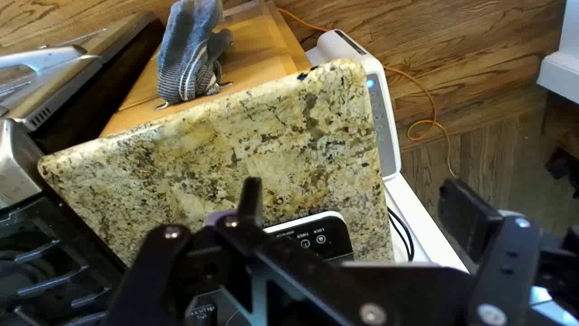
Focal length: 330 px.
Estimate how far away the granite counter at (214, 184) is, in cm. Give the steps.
Physical size ≈ 43.0 cm
Edges: (72, 208), (379, 157)
Apparent size = √((379 − 72)² + (208 − 157)²) = 311 px
Depth = focal length × physical size / apparent size = 330 × 43.0 / 311 = 45.6 cm
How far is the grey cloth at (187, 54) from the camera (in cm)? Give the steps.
Physical size ≈ 11.4 cm
Edges: (157, 54), (222, 54)
Apparent size = 222 − 157 = 65 px
Depth = focal length × physical size / apparent size = 330 × 11.4 / 65 = 57.9 cm
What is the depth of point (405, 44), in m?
1.348
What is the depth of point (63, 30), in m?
1.251
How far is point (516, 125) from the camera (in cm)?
168.3
